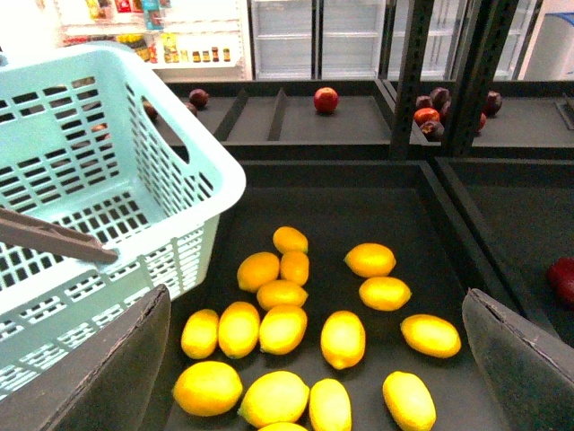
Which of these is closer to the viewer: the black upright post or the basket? the basket
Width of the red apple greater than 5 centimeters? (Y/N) Y
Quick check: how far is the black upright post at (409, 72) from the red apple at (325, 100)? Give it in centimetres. ~55.0 centimeters
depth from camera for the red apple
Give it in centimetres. ~134.3 centimeters
